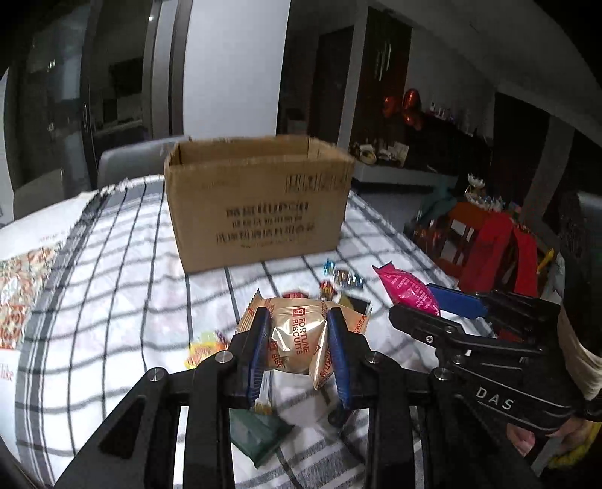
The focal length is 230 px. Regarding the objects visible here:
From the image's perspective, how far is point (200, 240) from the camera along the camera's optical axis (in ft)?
0.865

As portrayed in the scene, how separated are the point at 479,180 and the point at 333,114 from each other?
6.388 feet

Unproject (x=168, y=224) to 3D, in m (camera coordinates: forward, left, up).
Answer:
(0.385, 0.245, 0.060)

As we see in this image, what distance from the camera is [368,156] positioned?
213.1 centimetres

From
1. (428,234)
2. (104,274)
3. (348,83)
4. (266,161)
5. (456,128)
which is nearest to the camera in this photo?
(266,161)

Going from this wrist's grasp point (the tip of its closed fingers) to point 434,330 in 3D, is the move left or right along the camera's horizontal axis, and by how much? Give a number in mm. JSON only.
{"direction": "right", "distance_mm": 78}

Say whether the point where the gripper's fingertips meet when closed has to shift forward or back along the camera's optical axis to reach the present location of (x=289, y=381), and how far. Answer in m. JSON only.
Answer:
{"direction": "forward", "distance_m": 0.068}

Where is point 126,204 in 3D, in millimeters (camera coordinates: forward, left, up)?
(440, 420, 125)

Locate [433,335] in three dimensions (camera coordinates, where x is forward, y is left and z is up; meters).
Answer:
(0.109, -0.076, -0.045)

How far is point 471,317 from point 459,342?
0.212ft

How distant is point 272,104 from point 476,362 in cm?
152.6

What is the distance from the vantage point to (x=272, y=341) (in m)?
0.109

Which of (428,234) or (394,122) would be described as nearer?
(428,234)

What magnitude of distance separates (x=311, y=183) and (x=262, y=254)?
11.7 cm

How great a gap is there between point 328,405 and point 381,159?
8.198 ft

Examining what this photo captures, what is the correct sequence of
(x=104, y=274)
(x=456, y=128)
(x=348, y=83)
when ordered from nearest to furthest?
(x=104, y=274) → (x=348, y=83) → (x=456, y=128)

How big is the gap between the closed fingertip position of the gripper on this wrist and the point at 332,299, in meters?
0.157

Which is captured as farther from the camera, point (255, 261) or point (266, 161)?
point (255, 261)

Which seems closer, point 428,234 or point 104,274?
point 104,274

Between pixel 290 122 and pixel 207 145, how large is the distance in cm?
333.6

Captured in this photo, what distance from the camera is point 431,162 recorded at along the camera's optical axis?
2.609m

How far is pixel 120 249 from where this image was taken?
0.315 meters

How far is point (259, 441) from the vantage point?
139 millimetres

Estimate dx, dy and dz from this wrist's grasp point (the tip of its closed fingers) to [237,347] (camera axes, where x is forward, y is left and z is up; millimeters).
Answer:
(-45, 24, -2)

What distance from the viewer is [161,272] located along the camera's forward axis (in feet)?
0.942

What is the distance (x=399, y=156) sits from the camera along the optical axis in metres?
2.333

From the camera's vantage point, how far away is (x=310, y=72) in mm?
2721
